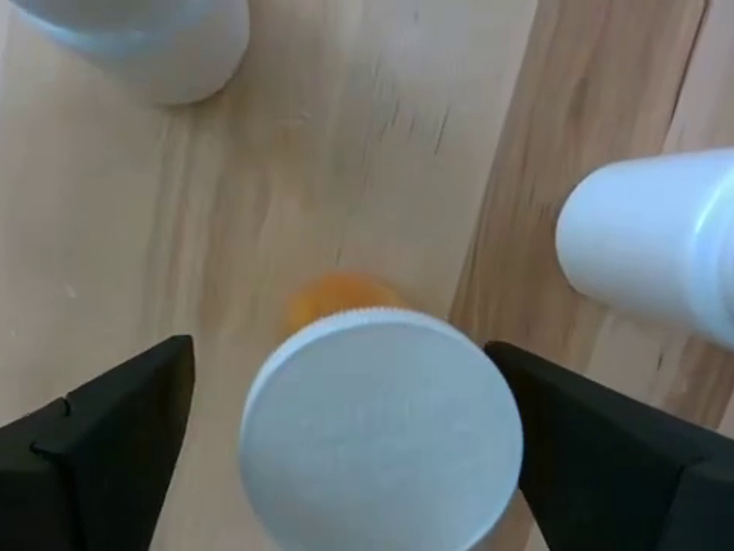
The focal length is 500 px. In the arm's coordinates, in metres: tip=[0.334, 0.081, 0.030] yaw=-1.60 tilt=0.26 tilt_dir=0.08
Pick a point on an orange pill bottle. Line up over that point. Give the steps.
Orange pill bottle: pixel (378, 421)
Going straight down, the gripper lands at: (347, 365)
Offset right in the image ≈ 0.003 m
Offset up in the image ≈ 0.000 m
Image right, in the arm's axes = (cos(yaw), sin(yaw)) = (cos(-1.60), sin(-1.60)) = (-0.029, -1.000)
Image up, in the arm's axes = (-sin(yaw), cos(yaw)) = (1.000, -0.029)
Move = offset right × image right + offset up × image up = 0.003 × (-0.029, -1.000) + 0.000 × (1.000, -0.029) = (0.000, -0.003) m
Goal = tip + move = (0.334, 0.081) + (0.000, -0.003) = (0.334, 0.078) m
Length of the move = √(0.000² + (-0.003)²) = 0.003 m
Lined up already (within 0.02 m)? 0.003 < 0.02, so yes
